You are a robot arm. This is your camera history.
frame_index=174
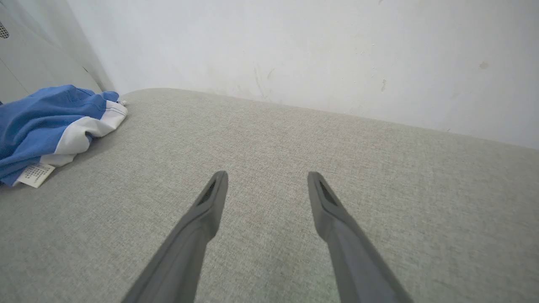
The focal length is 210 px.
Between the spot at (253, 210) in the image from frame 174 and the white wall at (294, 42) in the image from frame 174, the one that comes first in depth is the spot at (253, 210) in the image from frame 174.
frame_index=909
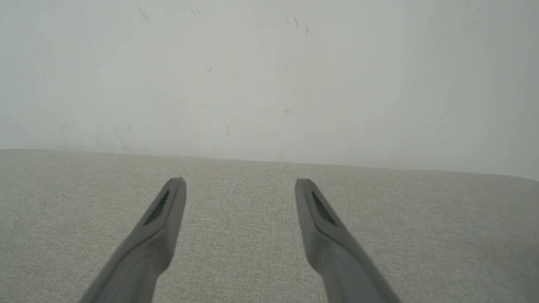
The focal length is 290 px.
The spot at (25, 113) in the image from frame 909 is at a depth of 61 cm.
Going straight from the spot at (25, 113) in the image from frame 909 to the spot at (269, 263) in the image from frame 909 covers 70 cm.
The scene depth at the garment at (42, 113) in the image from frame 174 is 22 cm.
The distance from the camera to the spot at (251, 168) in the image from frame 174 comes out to 19 cm.
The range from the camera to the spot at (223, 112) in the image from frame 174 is 30 cm.
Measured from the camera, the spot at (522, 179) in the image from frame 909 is 48 cm away.
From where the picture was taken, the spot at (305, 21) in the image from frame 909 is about 49 cm away.
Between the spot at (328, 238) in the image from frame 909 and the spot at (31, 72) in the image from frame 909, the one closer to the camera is the spot at (328, 238) in the image from frame 909.
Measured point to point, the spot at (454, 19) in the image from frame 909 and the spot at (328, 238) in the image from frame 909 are 54 cm apart.
